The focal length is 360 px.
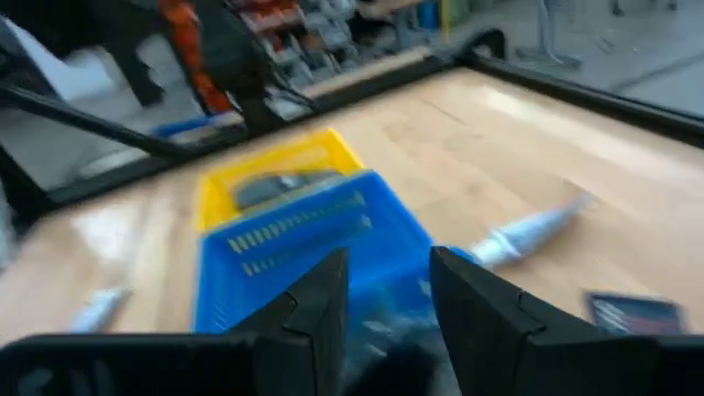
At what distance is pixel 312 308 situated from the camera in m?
0.07

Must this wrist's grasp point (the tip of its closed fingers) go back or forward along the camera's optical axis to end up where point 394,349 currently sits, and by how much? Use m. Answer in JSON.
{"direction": "forward", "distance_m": 0.095}

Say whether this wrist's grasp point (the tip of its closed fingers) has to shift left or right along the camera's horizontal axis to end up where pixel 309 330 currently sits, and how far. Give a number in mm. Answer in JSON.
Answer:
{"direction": "left", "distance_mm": 18}

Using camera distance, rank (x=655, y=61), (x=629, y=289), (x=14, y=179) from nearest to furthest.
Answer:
(x=629, y=289), (x=14, y=179), (x=655, y=61)

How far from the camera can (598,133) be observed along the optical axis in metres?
0.37

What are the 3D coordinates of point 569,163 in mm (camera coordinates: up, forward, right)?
(35, 338, 206)

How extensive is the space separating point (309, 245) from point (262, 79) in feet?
1.08

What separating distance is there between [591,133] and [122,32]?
41.1 cm

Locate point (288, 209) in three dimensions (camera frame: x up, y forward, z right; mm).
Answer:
(-8, 296, -54)

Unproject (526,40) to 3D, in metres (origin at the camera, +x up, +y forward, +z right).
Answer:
(1.450, 3.210, 1.570)

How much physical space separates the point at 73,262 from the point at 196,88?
219.6 centimetres

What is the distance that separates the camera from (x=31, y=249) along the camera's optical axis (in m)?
0.46

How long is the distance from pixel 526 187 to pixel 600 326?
0.15 m

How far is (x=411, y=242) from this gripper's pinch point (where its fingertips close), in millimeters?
141

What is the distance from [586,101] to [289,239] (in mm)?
369

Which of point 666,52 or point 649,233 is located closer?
point 649,233

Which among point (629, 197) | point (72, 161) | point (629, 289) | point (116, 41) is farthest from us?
point (72, 161)

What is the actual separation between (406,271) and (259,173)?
0.777ft

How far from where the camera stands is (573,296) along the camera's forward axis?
22.8 centimetres

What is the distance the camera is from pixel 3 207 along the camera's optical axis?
0.48 m

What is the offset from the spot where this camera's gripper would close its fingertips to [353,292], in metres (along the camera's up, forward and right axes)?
(-0.034, 0.092, -0.011)

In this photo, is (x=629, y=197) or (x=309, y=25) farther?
(x=309, y=25)

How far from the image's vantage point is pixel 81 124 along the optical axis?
0.49 m

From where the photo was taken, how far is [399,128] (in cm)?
49.0

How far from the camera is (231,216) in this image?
1.193ft

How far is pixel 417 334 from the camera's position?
0.668ft

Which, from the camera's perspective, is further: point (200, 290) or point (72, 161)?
point (72, 161)
